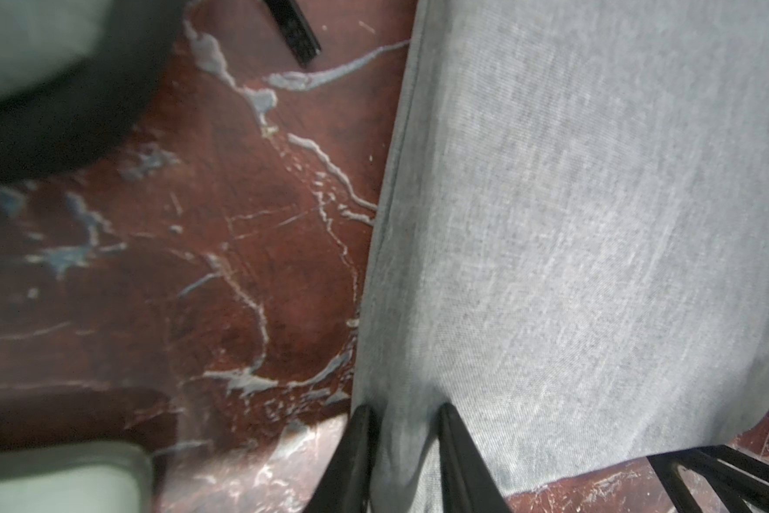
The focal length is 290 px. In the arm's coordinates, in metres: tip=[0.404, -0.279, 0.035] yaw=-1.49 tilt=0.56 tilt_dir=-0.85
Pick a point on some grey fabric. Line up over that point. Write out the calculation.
Grey fabric: pixel (576, 215)
Spot straight below the gripper: (388, 393)
Offset right in the image ≈ 0.039 m
Offset up in the image ≈ 0.060 m
Image right, in the arm's axes = (cos(yaw), sin(yaw)) = (cos(-1.49), sin(-1.49)) = (0.081, -0.997)
Image up, in the arm's axes = (-sin(yaw), cos(yaw)) = (0.997, 0.081)
Move = offset right · image right + offset up · image up = 0.039 · (0.081, -0.997) + 0.060 · (0.997, 0.081) = (0.063, -0.034) m
Goal = tip + move = (0.404, -0.279) + (0.063, -0.034) = (0.467, -0.313) m
Distance to move = √(0.063² + (-0.034)²) = 0.072 m
Lined up before the move (within 0.02 m)? 0.072 ≥ 0.02, so no
